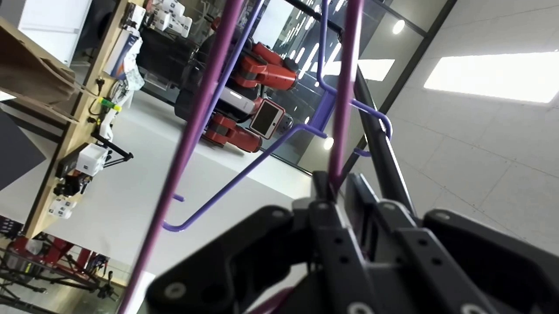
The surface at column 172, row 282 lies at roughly 8.5 cm from the camera.
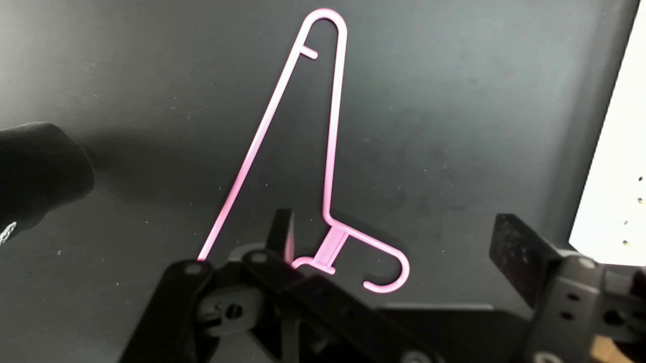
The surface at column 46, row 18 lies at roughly 31.7 cm from the camera.
